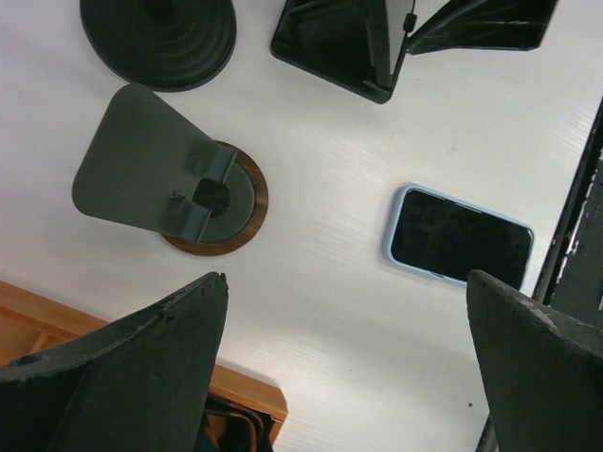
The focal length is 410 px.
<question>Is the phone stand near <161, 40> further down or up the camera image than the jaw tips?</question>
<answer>up</answer>
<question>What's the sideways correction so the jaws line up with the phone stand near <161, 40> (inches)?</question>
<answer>left by 5.5 in</answer>
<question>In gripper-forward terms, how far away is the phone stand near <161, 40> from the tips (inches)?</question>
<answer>about 9.0 in</answer>
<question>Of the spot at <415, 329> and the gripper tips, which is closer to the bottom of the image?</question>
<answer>the spot at <415, 329></answer>
